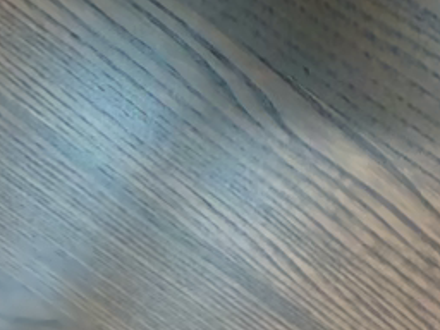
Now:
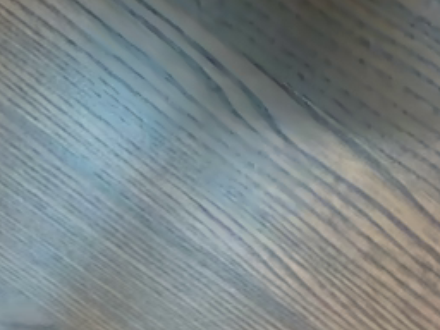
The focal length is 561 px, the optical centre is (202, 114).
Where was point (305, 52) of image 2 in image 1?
[309, 45]
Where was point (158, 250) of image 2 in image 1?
[162, 244]
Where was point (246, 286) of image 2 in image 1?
[250, 281]
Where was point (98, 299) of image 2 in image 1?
[102, 294]
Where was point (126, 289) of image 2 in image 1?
[129, 284]
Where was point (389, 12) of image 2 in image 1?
[395, 5]
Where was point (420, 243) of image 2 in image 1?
[425, 238]
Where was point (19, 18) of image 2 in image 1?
[22, 11]
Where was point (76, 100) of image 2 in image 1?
[79, 94]
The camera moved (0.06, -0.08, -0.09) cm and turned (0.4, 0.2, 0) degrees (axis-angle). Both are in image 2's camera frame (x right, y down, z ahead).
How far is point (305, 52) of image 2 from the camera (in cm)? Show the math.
Same point in image 1: (309, 45)
Lens distortion: small
Without the rotation = (309, 45) rotated by (-0.4, -0.2, 0) degrees = (307, 49)
Disparity in y = 49 - 52 = -3 px, too small to triangulate
Depth ≈ 16.5 cm
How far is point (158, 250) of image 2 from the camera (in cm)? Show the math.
Same point in image 1: (162, 244)
Lens distortion: small
Without the rotation = (162, 244) rotated by (-0.4, -0.2, 0) degrees = (160, 248)
Disparity in x = 160 - 158 = 2 px, too small to triangulate
Depth ≈ 21.6 cm
